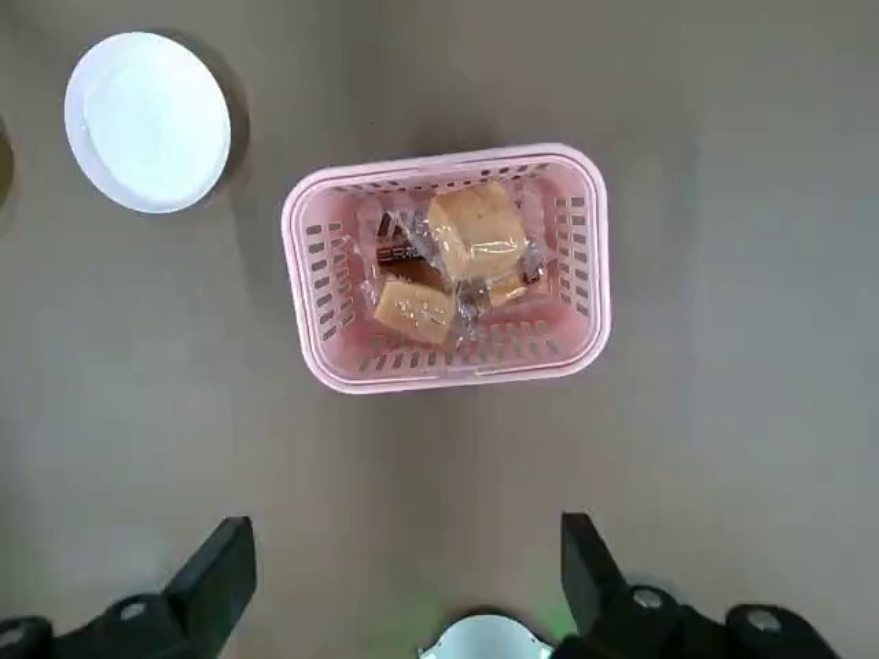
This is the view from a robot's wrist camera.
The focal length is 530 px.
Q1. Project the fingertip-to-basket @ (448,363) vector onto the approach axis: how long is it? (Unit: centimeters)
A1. 35.6 cm

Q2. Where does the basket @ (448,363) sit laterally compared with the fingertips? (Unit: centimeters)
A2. 1.4 cm right

